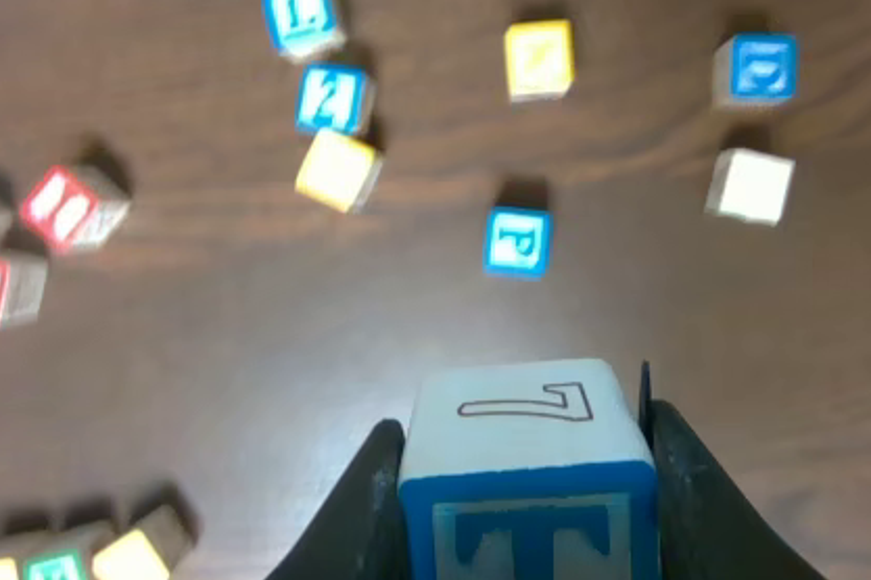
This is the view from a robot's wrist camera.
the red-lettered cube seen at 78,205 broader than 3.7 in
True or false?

False

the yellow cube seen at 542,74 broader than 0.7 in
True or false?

True

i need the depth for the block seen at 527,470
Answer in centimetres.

It's roughly 7.4 cm from the lens.

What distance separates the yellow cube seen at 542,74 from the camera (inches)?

About 13.0 in from the camera.

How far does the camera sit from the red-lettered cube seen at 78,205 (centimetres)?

It's 33.3 cm away.

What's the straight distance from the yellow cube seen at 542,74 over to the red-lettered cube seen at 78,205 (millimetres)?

About 238 mm apart.

